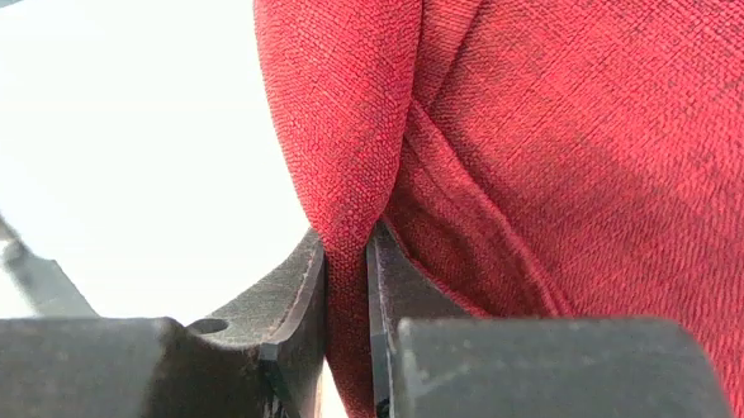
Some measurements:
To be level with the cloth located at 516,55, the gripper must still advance 0.7 cm.
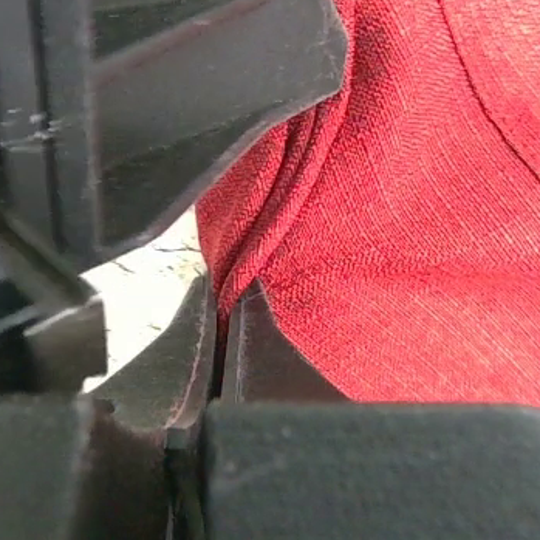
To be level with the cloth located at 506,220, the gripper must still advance 1.5 cm.
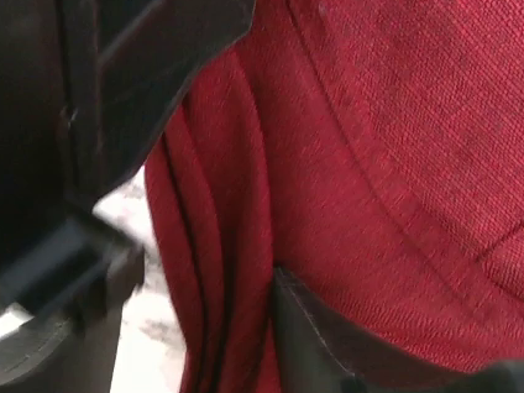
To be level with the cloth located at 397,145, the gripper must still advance 2.3 cm.
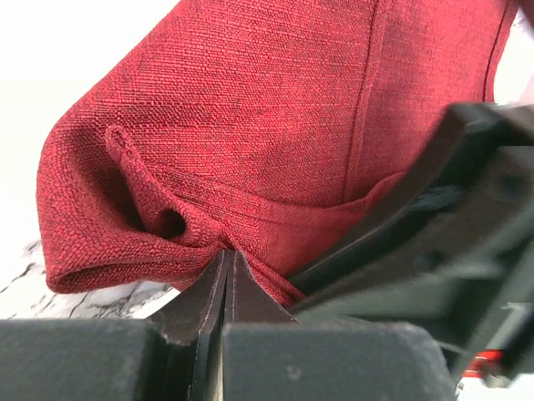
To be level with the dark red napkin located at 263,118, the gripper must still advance 4.4 cm.
